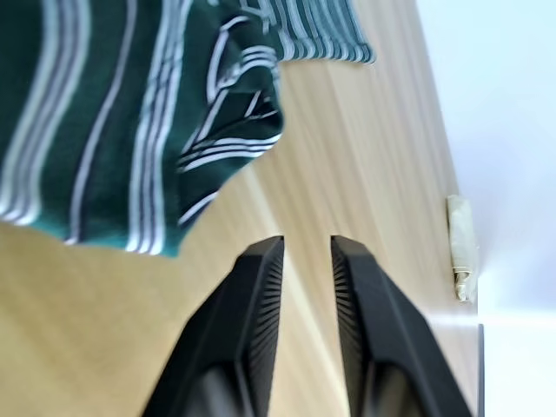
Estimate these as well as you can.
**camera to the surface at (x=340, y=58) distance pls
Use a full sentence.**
From where the picture was taken, the surface at (x=340, y=58) is about 25.3 cm away.

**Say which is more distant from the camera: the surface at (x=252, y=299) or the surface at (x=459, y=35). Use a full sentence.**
Between the surface at (x=252, y=299) and the surface at (x=459, y=35), the one lying at greater depth is the surface at (x=459, y=35).

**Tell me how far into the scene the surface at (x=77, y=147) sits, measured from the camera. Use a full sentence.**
The camera sees the surface at (x=77, y=147) at a depth of 9.1 cm.

